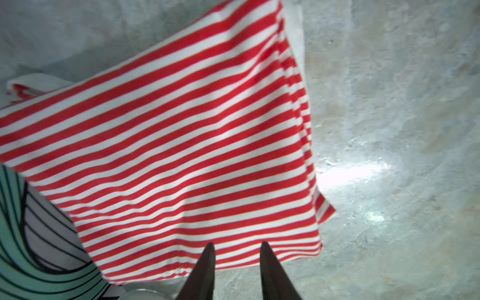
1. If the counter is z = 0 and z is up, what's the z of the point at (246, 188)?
2.4 centimeters
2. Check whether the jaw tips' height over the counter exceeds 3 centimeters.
Yes
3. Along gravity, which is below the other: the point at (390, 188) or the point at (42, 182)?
The point at (390, 188)
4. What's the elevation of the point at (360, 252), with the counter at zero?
0.0 centimeters
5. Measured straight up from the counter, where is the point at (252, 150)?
2.2 centimeters
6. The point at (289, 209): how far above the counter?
3.0 centimeters
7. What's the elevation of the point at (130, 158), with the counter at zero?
2.3 centimeters
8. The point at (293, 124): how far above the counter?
2.7 centimeters
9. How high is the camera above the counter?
13.1 centimeters
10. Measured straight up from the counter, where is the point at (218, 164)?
2.0 centimeters
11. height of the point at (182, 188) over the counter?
2.0 centimeters
